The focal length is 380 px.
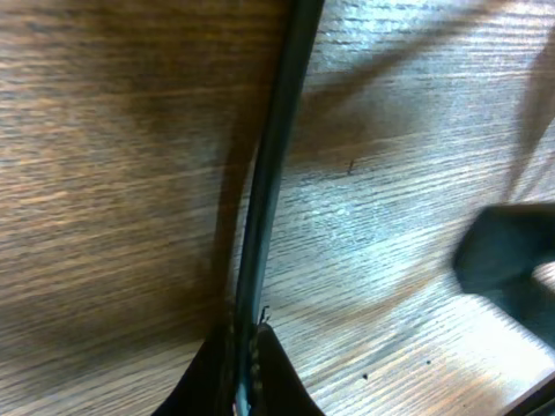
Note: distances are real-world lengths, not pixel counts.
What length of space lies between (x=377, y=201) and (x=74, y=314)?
0.079 meters

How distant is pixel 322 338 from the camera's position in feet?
0.406

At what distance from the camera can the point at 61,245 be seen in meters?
0.062

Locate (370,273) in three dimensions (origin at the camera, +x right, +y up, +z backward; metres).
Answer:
(0.029, -0.021, -0.121)

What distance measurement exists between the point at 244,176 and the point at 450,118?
6.3 centimetres

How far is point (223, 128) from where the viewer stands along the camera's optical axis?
69 millimetres

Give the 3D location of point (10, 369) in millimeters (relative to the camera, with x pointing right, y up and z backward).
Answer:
(-51, -31, -67)

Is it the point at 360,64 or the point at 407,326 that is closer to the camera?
the point at 360,64

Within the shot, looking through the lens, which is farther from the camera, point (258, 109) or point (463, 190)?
point (463, 190)

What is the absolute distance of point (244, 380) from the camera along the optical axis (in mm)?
86

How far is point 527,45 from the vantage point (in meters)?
0.110

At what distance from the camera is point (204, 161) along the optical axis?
0.070 meters

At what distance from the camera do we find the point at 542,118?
13.4 cm

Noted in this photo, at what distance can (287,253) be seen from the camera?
0.095 m

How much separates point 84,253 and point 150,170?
19 mm

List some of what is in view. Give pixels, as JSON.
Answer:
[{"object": "cord", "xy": [266, 173]}]

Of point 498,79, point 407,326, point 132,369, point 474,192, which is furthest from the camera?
point 407,326

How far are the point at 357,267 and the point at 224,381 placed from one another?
0.058m
